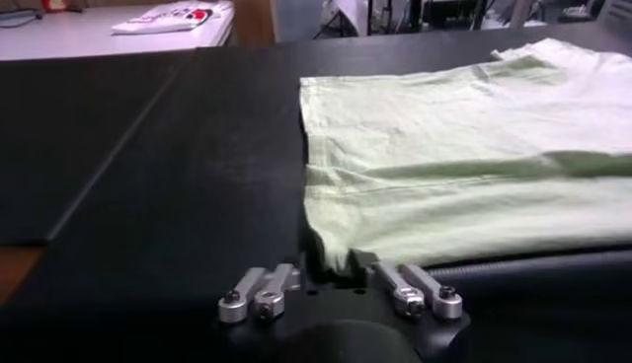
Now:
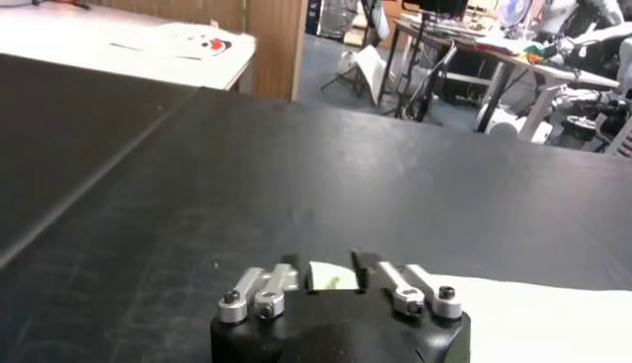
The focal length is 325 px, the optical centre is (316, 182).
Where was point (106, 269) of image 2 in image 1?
[171, 150]
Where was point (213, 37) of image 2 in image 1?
[195, 9]
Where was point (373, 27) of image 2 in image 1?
out of view
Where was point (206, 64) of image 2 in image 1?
[195, 32]
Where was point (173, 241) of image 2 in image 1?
[206, 132]
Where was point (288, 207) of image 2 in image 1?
[279, 104]
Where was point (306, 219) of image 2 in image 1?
[292, 108]
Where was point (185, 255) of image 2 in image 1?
[216, 137]
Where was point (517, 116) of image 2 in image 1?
[506, 21]
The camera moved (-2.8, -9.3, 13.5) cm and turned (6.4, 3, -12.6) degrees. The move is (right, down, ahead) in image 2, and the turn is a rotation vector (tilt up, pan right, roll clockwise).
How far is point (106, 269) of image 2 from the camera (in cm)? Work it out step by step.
Same point in image 1: (171, 150)
Lens distortion: small
With the camera's turn undone = (171, 150) rotated by (-6.4, -3, 12.6) degrees = (159, 153)
Parallax in y = 153 - 269 = -116 px
Pixels from centre = 153 - 182 = -29 px
Depth = (focal length * move down - pixels from centre * move ahead) / parallax = (325 * (-9.3) - (-29) * 13.5) / (-116) = (-3022.5 - (-391.5)) / (-116) = -2631 / (-116) = 22.7 cm
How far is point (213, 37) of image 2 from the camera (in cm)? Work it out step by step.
Same point in image 1: (195, 9)
Lens distortion: small
With the camera's turn undone = (195, 9) rotated by (-6.4, -3, 12.6) degrees = (218, 28)
Parallax in y = 28 - 37 = -9 px, too small to triangulate
Estimated depth ≈ 82.9 cm
